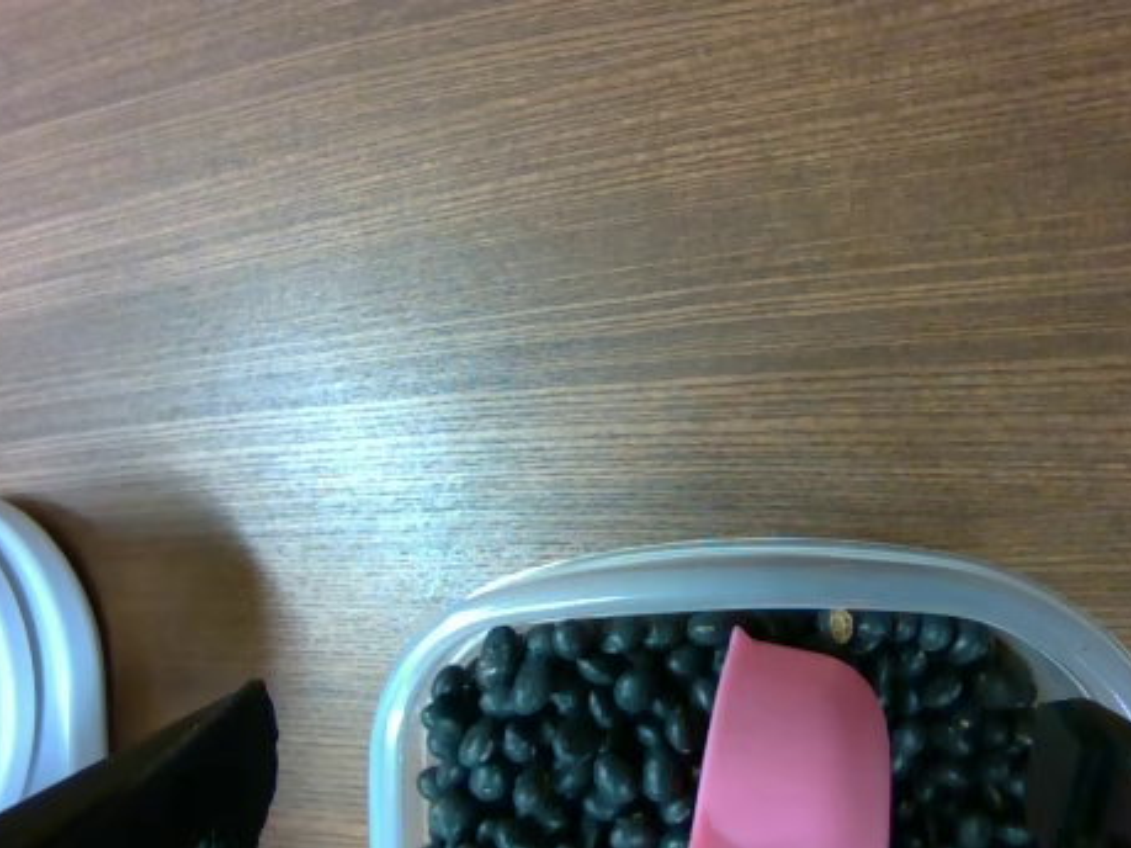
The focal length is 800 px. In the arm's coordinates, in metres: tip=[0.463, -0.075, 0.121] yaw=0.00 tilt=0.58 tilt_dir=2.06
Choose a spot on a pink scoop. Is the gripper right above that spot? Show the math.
Pink scoop: at (794, 755)
Where the gripper would land: (767, 640)
Offset right in the image ≈ 0.008 m
Offset up in the image ≈ -0.018 m
Image right, in the arm's axes = (cos(yaw), sin(yaw)) = (cos(0.00), sin(0.00)) = (1.000, 0.000)
Image up, in the arm's axes = (-sin(yaw), cos(yaw)) = (0.000, 1.000)
Move = offset right · image right + offset up · image up = 0.008 · (1.000, 0.000) + (-0.018) · (0.000, 1.000) = (0.008, -0.018) m
Goal = tip + move = (0.463, -0.075) + (0.008, -0.018) = (0.471, -0.093) m
Distance to move = √(0.008² + (-0.018)²) = 0.01970 m
Lined up (within 0.02 m)? 0.01970 < 0.02, so yes
